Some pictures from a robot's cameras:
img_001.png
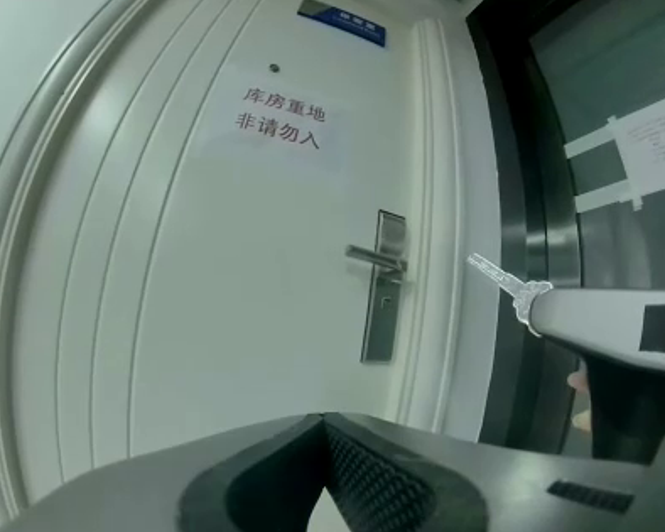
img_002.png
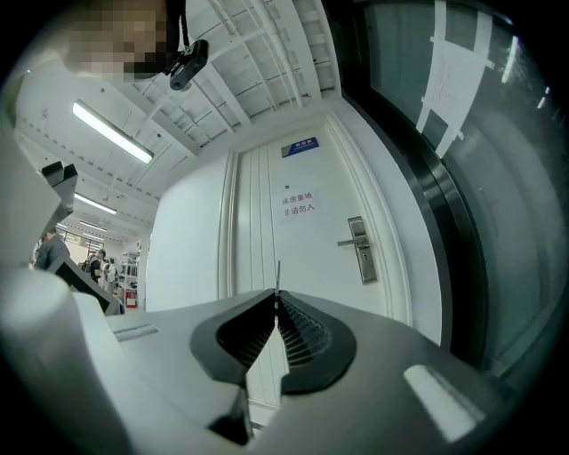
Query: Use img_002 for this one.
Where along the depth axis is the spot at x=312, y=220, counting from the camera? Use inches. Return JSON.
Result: {"result_in": 29.2}
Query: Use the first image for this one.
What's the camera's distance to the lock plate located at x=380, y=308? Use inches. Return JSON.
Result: {"result_in": 20.7}
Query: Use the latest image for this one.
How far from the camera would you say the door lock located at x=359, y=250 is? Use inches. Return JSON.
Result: {"result_in": 23.5}
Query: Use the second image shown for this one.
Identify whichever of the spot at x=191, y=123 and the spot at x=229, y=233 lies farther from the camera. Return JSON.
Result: {"result": "spot at x=191, y=123"}
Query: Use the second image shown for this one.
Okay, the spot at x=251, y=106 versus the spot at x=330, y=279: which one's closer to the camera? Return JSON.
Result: {"result": "spot at x=330, y=279"}
